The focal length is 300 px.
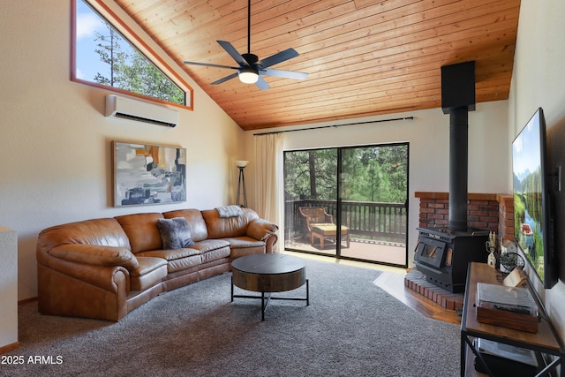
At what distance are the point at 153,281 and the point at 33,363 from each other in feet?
3.64

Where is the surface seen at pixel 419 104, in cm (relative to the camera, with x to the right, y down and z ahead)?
(197, -120, 438)

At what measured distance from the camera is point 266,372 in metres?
2.07

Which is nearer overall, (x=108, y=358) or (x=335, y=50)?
(x=108, y=358)

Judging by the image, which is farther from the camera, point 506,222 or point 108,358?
point 506,222

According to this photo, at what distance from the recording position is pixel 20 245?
10.7 feet

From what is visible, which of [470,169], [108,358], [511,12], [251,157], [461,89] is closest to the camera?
[108,358]

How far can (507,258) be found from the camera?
2.39 metres

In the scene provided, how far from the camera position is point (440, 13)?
2.99 meters

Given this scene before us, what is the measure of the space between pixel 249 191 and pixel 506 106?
441 cm

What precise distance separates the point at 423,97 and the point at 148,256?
4.11 m

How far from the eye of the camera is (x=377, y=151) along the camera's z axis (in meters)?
4.90

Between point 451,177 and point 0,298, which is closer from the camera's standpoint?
point 0,298

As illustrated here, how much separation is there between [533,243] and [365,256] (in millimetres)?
3638

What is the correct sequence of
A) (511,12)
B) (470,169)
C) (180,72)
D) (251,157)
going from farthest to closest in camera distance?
1. (251,157)
2. (180,72)
3. (470,169)
4. (511,12)

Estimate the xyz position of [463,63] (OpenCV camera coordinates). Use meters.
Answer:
(2.07, -1.44, 3.49)

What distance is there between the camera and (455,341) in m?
2.48

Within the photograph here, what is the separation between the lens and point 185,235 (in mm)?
4129

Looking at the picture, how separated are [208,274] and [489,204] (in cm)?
375

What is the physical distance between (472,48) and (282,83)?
2.44 meters

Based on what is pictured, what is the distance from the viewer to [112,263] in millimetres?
2760

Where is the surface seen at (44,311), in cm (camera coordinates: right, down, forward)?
(-231, 119, 296)

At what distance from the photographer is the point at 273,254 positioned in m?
3.64
